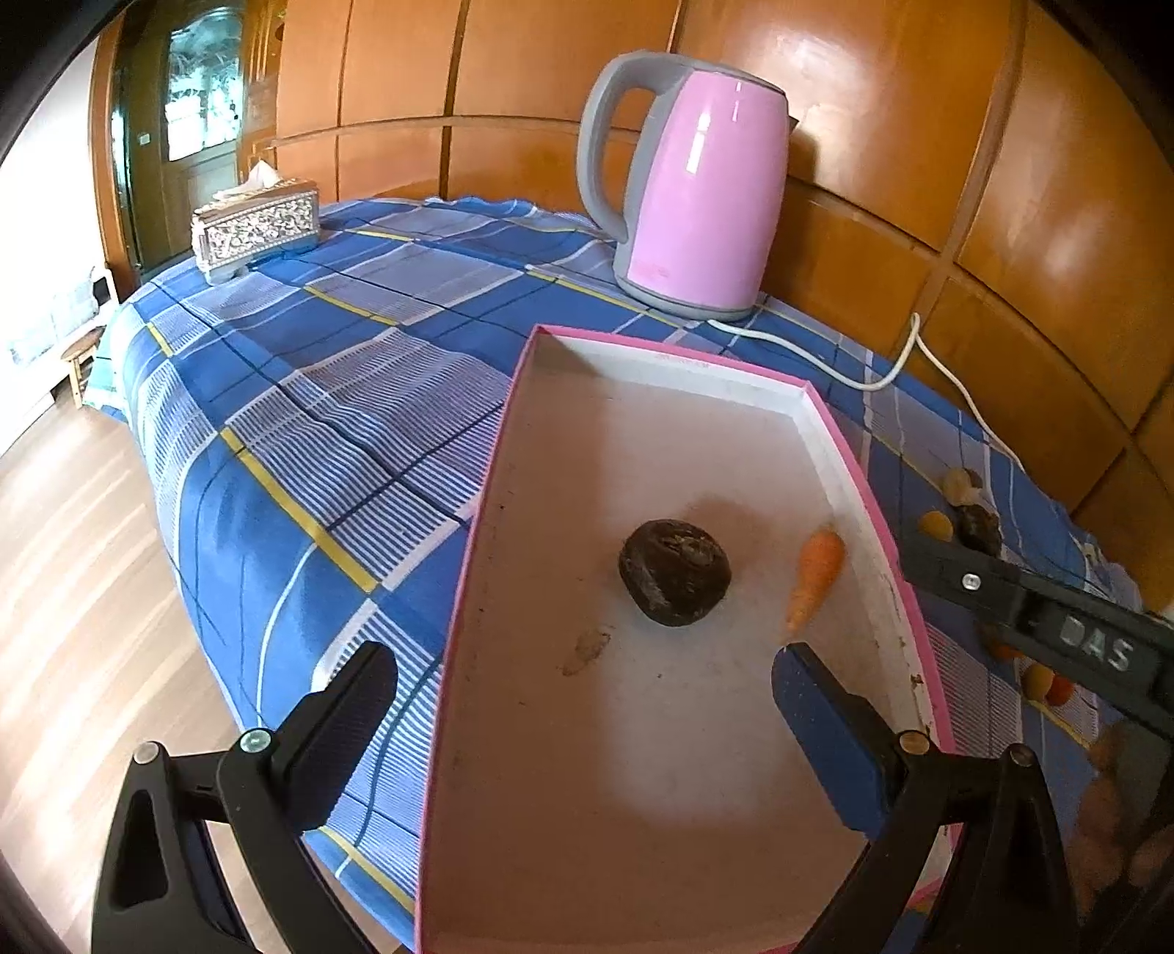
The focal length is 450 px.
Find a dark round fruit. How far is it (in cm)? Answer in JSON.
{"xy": [673, 571], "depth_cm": 15.9}
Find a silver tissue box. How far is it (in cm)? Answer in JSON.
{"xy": [254, 228], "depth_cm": 35.3}
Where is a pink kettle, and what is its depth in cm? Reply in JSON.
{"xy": [690, 199], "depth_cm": 29.7}
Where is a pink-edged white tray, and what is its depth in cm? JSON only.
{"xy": [855, 479], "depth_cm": 21.5}
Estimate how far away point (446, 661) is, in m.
0.120
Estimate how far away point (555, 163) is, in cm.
51.7
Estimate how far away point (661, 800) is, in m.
0.126
